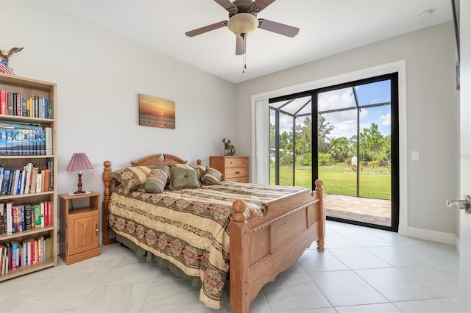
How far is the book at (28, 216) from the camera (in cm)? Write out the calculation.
Endpoints: (28, 203), (28, 229)
Physical size: about 24.7 cm
Size in the image = 229 - 203 = 26 px
Focal length: about 220 px
Distance from the camera = focal length * physical size / size in the image = 220 * 24.7 / 26 = 209.0 cm
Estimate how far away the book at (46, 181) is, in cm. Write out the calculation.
Endpoints: (45, 169), (45, 191)
Physical size: about 22.0 cm
Size in the image = 191 - 169 = 22 px
Distance from the camera = focal length * physical size / size in the image = 220 * 22.0 / 22 = 220.0 cm
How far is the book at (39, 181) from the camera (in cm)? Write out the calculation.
Endpoints: (39, 173), (38, 192)
Physical size: about 18.5 cm
Size in the image = sqrt((39 - 38)^2 + (192 - 173)^2) = 19 px
Distance from the camera = focal length * physical size / size in the image = 220 * 18.5 / 19 = 214.2 cm
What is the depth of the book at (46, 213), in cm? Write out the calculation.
Endpoints: (45, 201), (45, 226)
Physical size: about 25.1 cm
Size in the image = 226 - 201 = 25 px
Distance from the camera = focal length * physical size / size in the image = 220 * 25.1 / 25 = 220.9 cm
